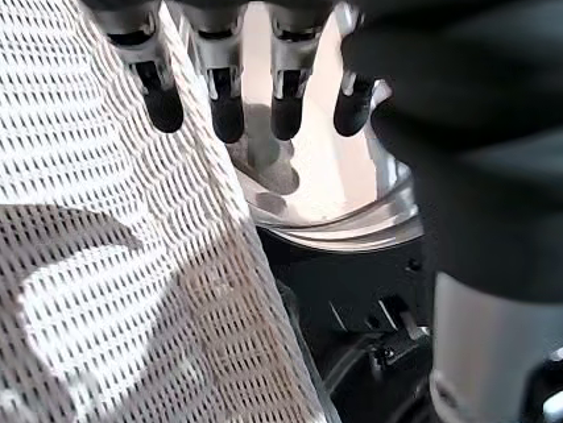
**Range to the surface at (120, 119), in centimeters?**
28.9

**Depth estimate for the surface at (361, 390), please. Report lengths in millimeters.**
400

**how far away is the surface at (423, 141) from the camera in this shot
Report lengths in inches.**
2.5

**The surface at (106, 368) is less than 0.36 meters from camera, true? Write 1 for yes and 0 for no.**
1

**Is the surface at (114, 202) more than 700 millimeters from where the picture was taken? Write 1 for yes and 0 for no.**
0

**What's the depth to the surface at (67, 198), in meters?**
0.247

